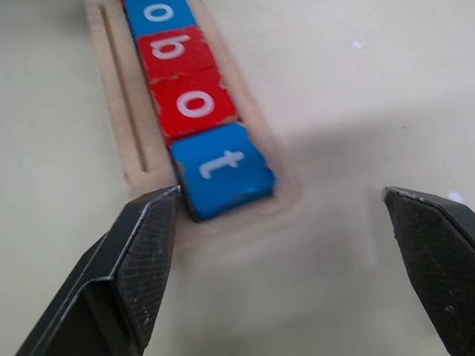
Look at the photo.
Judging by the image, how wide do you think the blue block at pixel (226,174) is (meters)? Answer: Somewhere near 0.030 meters.
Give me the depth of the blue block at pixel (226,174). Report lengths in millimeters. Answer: 104 millimeters, roughly.
